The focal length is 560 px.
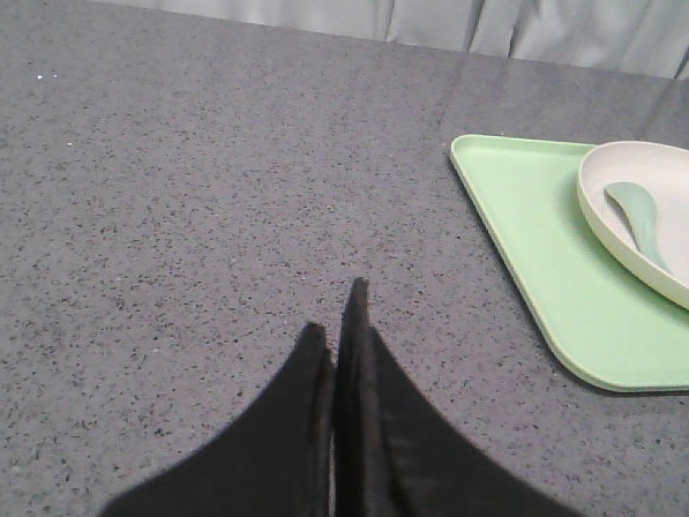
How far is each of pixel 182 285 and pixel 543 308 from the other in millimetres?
226

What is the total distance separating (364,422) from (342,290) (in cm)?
26.4

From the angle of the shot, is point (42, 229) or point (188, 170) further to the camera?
point (188, 170)

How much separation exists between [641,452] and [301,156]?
30.6 centimetres

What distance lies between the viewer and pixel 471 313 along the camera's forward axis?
357 millimetres

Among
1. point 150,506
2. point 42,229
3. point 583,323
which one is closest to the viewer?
point 150,506

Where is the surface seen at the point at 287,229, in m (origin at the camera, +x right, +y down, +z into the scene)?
(-0.038, -0.020, 0.384)

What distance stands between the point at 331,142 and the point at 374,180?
60 millimetres

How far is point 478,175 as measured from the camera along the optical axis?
479mm

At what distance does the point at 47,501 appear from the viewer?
0.232 meters

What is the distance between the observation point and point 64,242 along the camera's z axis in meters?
0.335

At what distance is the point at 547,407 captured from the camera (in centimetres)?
31.4

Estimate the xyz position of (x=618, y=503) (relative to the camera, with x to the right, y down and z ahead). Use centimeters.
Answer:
(13.2, 11.8, 28.0)

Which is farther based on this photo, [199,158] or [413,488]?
[199,158]

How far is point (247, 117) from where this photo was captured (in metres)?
0.484

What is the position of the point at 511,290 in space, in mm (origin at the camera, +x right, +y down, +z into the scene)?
(112, 21, 381)

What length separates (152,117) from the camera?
1.494 ft

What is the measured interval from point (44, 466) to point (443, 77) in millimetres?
543

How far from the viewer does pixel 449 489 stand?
0.214 ft

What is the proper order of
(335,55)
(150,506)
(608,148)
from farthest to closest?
(335,55) → (608,148) → (150,506)

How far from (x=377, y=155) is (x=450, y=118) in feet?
0.402

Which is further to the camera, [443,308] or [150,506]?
[443,308]

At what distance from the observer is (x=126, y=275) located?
326 millimetres
